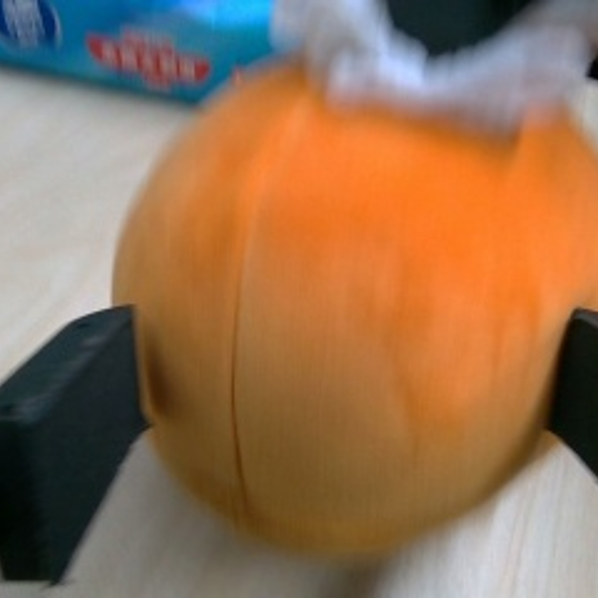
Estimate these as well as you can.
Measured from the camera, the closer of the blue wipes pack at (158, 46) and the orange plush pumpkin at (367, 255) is the orange plush pumpkin.
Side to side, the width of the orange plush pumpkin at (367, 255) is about 0.077 m.
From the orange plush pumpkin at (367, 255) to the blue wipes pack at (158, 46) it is 0.228 m.
